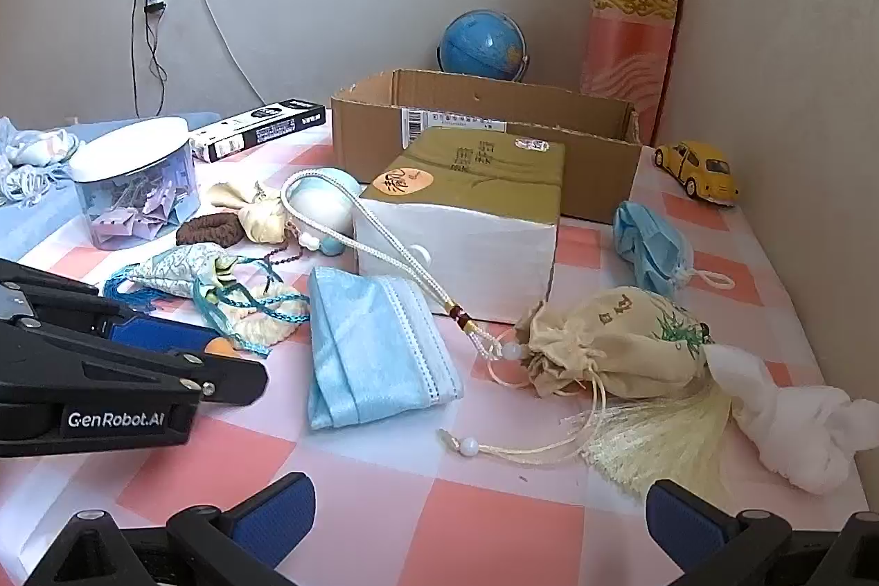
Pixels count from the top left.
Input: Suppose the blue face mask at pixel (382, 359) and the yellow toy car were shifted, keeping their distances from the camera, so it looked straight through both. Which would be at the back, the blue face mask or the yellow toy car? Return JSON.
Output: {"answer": "the yellow toy car"}
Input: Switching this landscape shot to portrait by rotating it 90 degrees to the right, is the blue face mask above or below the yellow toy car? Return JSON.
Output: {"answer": "above"}
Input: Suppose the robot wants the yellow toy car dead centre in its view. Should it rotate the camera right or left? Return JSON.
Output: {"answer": "right"}
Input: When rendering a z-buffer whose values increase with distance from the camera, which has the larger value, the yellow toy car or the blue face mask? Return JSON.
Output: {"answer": "the yellow toy car"}
